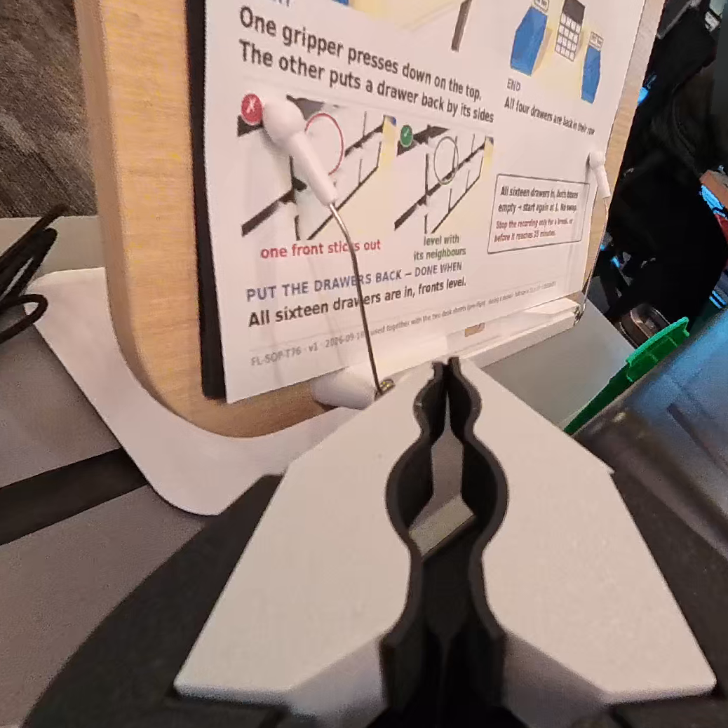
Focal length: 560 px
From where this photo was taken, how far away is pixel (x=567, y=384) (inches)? 21.9 in.
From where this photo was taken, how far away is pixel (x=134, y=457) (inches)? 11.5 in.
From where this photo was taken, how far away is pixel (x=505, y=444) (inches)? 3.9 in.
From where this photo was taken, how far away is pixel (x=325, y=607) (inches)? 2.8 in.
